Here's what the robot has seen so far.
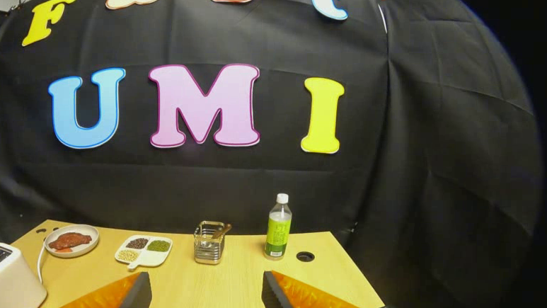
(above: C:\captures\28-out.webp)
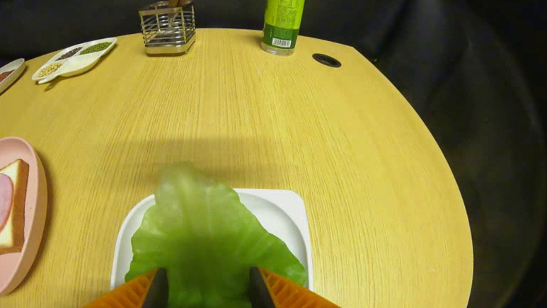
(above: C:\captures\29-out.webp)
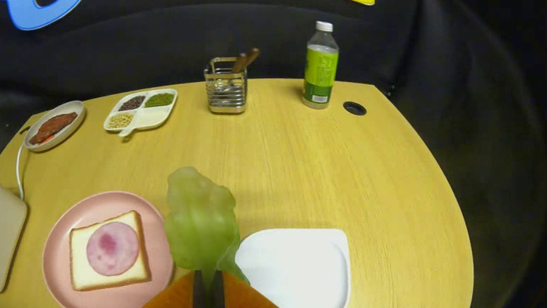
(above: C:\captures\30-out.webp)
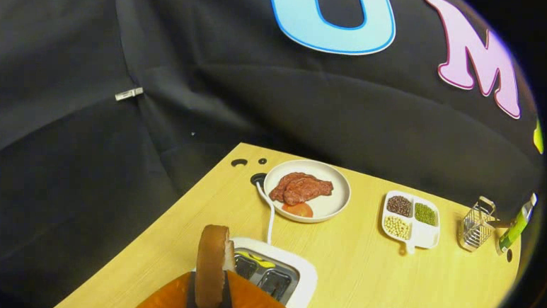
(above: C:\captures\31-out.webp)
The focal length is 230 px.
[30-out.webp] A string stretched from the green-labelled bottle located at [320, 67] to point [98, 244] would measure 49 cm.
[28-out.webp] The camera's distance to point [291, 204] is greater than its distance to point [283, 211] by 26 cm.
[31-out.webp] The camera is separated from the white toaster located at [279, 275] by 20 cm.
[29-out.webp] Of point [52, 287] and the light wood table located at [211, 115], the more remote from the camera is the light wood table located at [211, 115].
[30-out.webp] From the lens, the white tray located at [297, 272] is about 22 cm away.
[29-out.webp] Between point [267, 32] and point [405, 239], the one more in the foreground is point [405, 239].
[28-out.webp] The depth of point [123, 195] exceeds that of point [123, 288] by 60 cm.
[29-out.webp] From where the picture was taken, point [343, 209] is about 19 cm away.
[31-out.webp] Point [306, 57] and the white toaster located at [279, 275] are 56 cm apart.
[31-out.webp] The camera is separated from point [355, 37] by 47 cm.
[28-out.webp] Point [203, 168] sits 75 cm from the camera.
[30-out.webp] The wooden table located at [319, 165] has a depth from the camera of 37 cm.
